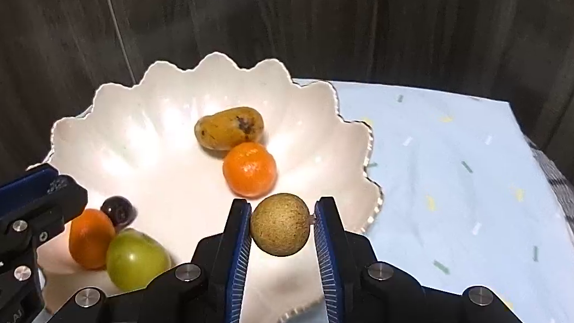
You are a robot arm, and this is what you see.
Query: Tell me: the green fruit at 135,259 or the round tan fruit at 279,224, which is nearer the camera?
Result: the round tan fruit
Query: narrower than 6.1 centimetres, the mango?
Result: yes
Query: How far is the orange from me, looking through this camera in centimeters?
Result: 26.7 centimetres
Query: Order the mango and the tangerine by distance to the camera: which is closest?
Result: the tangerine
